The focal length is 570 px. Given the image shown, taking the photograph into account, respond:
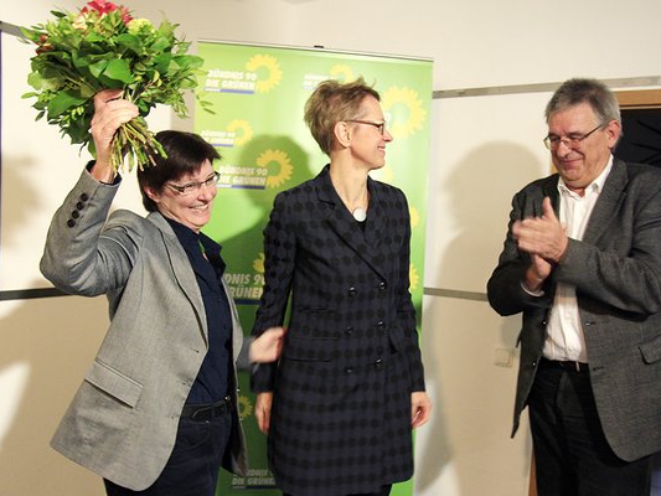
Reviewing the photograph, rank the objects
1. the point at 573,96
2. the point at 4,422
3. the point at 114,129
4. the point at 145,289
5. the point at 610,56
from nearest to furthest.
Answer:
the point at 114,129 < the point at 145,289 < the point at 573,96 < the point at 4,422 < the point at 610,56

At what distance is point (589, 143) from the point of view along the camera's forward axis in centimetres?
172

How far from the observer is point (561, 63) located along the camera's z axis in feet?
8.82

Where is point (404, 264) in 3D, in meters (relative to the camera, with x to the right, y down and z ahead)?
(0.25, 0.06, 1.94)

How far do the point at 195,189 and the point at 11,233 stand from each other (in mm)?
915

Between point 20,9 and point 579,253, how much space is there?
2049 mm

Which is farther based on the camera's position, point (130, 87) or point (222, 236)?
point (222, 236)

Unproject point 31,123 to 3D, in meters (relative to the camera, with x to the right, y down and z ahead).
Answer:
(-1.10, -0.46, 2.12)

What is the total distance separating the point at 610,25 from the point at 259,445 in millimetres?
2480

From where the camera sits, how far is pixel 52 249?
1.20 meters

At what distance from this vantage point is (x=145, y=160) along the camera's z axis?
1302 mm

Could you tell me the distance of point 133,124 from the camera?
126cm

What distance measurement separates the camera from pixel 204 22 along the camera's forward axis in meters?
2.94

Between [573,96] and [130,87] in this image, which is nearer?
[130,87]

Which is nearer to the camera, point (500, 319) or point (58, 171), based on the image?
point (58, 171)

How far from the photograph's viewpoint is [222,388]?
158 cm

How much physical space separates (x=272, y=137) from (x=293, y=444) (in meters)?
1.43

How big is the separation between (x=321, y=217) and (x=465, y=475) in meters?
1.84

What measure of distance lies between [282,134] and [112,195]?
149 cm

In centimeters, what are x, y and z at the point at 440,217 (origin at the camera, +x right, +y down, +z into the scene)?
(58, -16, 302)

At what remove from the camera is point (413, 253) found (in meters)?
2.72

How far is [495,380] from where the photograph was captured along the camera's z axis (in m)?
2.86

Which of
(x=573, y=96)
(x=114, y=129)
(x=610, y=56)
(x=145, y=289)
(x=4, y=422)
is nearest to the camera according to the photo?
(x=114, y=129)
